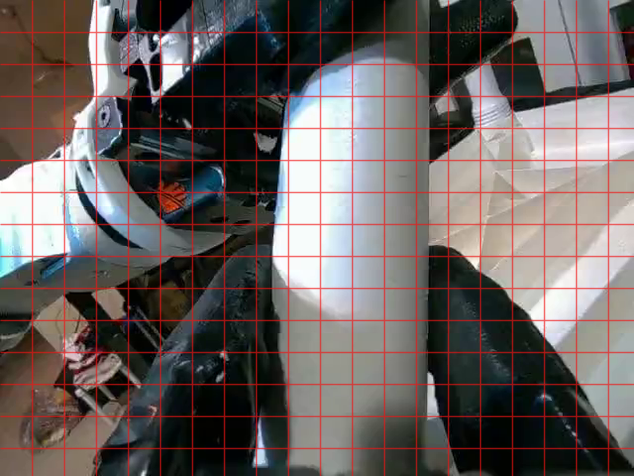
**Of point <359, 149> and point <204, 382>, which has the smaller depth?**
point <204, 382>

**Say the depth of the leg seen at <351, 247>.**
80 mm

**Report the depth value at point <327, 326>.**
78 mm

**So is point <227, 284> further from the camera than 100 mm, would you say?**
no

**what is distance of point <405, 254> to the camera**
82 mm

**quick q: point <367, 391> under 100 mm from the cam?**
yes

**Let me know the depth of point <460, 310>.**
77 mm

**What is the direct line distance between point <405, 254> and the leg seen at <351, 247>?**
11 mm

